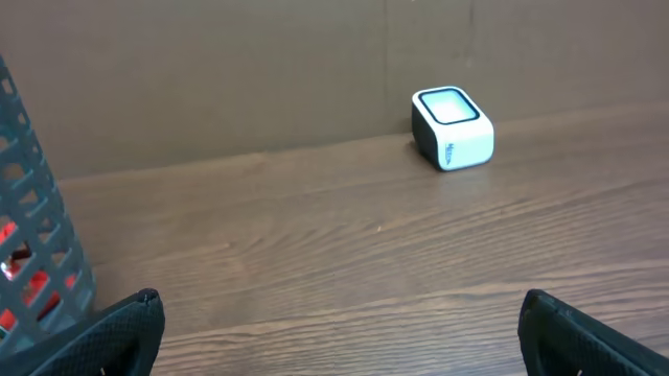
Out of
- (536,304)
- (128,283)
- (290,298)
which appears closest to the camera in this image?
(536,304)

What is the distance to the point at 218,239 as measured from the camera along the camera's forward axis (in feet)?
1.34

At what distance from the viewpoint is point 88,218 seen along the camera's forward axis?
0.48 meters

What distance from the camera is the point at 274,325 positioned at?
296mm

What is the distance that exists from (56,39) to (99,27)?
0.07 m

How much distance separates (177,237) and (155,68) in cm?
30.3

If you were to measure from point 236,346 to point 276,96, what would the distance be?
0.42m

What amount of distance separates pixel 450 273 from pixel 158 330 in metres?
0.29

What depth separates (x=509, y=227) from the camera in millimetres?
380

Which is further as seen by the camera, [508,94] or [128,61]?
[508,94]

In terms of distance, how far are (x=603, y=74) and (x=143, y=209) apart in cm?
82.7

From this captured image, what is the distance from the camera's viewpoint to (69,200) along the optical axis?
538 mm

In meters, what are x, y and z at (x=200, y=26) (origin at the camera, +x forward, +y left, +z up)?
(0.527, 0.212, 0.254)

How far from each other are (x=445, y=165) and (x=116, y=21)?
0.54m

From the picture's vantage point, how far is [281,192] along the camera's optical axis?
0.49 m

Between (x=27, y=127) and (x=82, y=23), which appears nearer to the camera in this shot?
(x=27, y=127)

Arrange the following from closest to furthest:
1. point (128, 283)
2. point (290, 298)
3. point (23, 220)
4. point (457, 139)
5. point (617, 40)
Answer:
point (23, 220), point (290, 298), point (128, 283), point (457, 139), point (617, 40)

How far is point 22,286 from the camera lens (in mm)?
214

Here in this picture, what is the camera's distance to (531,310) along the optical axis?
8.3 centimetres

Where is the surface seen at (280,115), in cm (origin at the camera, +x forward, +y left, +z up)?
(60.7, 9.9, 13.1)

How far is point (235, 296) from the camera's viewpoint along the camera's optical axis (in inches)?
13.00

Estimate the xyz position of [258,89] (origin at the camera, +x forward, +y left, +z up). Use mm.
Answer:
(581, 132, 171)
